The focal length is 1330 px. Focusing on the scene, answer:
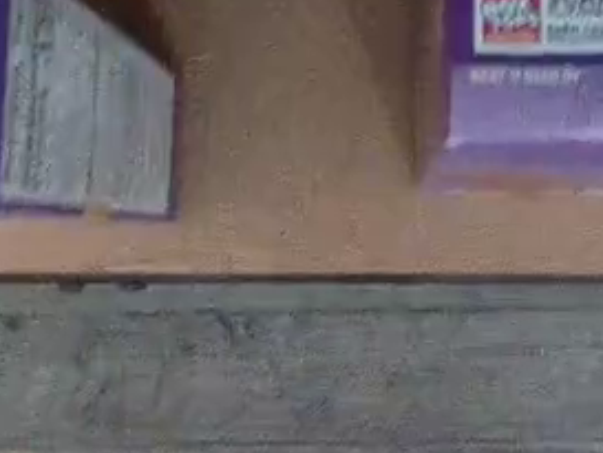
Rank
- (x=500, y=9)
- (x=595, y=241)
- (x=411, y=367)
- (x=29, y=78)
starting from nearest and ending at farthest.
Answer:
(x=500, y=9)
(x=29, y=78)
(x=595, y=241)
(x=411, y=367)

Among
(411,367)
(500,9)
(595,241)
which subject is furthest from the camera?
(411,367)

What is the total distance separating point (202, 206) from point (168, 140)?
0.033 meters

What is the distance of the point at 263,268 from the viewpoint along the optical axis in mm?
423

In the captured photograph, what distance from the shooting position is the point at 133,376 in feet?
1.617

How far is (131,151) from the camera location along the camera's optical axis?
0.342 metres

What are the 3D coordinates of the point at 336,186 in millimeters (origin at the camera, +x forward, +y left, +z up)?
(420, -11, 12)

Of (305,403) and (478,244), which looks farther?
(305,403)

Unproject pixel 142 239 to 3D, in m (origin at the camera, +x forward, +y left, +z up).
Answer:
(0.424, 0.049, -0.004)

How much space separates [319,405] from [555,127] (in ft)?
0.939

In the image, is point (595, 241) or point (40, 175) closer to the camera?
point (40, 175)

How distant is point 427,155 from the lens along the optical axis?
306mm

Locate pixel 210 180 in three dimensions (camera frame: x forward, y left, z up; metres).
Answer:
(0.423, 0.028, 0.015)

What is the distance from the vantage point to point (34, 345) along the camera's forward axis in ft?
1.626

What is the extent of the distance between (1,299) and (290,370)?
0.107 metres

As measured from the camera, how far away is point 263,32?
1.383 ft

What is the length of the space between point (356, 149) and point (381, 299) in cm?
8.6

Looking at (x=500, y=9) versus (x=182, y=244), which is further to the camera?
(x=182, y=244)

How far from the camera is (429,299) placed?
1.595 ft

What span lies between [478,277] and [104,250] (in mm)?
118

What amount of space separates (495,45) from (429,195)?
0.203 metres

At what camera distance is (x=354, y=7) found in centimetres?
42.0

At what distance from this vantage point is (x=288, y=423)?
489 mm
